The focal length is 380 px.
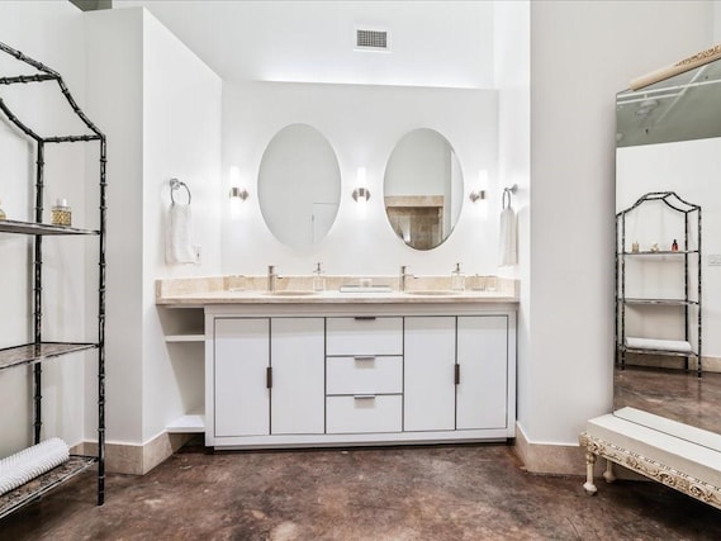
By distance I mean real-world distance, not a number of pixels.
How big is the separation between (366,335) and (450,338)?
498 mm

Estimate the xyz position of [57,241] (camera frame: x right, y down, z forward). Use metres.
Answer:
(-1.53, -0.15, 1.99)

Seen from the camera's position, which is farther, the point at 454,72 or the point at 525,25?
the point at 454,72

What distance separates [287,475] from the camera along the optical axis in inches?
79.3

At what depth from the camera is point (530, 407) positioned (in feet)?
6.65

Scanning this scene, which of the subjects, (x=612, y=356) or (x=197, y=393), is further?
(x=197, y=393)

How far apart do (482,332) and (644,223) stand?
3.24ft

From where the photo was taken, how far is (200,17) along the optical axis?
9.59ft

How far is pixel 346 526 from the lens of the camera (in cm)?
162

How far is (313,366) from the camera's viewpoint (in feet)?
7.34

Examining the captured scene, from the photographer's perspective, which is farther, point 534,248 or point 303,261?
point 303,261

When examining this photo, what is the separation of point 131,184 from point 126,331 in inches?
30.7

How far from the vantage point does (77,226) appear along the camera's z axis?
2.09 meters

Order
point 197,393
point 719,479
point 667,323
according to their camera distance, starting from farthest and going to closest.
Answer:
point 197,393 > point 667,323 > point 719,479

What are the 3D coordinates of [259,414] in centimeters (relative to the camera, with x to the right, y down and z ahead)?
(-58, 83, 223)

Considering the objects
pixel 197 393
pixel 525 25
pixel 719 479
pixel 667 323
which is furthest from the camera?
pixel 197 393

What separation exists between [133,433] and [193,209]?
52.1 inches

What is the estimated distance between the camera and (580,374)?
77.6 inches

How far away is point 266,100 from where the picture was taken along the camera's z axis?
2.83m

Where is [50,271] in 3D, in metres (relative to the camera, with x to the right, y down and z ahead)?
(-1.54, 0.01, 1.96)

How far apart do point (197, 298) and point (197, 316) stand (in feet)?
1.57

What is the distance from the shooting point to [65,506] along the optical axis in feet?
5.87

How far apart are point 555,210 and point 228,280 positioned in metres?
2.17
